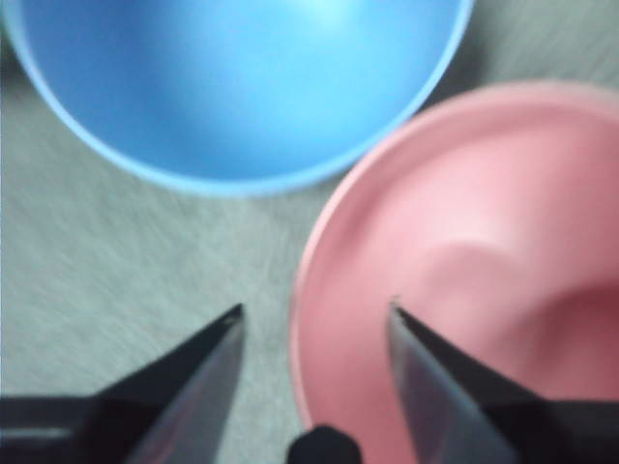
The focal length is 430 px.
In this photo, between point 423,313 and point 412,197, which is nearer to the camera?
point 412,197

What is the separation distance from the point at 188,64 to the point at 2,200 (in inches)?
4.43

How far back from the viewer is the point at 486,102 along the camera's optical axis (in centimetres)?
13.3

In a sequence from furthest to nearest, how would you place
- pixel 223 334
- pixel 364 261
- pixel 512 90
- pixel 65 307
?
pixel 65 307 > pixel 364 261 > pixel 512 90 > pixel 223 334

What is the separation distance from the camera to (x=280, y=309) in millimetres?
208

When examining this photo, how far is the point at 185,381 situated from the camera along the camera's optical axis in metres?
0.085

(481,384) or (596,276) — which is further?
(596,276)

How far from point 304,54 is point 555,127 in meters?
0.113

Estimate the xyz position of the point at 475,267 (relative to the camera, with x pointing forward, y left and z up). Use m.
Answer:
(0.203, -0.073, -0.017)

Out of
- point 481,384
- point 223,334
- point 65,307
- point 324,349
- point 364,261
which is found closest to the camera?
point 481,384

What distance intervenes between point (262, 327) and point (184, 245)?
54mm

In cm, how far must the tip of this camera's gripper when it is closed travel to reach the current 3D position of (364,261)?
5.5

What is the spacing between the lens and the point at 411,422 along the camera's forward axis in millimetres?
109

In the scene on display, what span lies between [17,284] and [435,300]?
198 millimetres

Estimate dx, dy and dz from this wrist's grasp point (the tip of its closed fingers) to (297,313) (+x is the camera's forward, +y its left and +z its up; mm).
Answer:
(3, 6, 0)

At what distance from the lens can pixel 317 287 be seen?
0.159 metres

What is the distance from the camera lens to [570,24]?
0.216 meters

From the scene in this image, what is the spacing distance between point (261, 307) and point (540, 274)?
127 mm

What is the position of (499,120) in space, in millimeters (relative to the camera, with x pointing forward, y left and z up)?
(144, -60, 36)

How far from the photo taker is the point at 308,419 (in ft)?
0.446

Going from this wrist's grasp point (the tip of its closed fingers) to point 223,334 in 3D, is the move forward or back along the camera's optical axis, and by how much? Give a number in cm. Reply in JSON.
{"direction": "back", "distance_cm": 2.7}

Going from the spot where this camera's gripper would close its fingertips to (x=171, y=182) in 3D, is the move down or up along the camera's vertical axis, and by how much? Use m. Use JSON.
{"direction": "up", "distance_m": 0.041}

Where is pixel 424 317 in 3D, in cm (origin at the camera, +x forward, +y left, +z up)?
(19.7, -4.8, -3.9)

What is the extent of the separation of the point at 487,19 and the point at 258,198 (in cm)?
14.3

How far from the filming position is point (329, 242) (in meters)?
0.152

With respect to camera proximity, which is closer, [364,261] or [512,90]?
[512,90]

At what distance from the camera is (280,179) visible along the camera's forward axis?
134 mm
